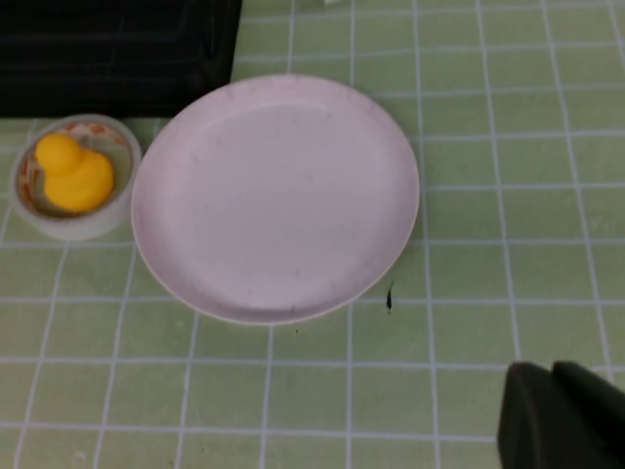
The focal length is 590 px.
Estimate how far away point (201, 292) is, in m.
0.377
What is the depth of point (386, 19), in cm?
46.1
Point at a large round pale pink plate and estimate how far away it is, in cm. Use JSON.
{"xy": [276, 192], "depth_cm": 40.4}
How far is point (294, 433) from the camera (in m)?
0.337
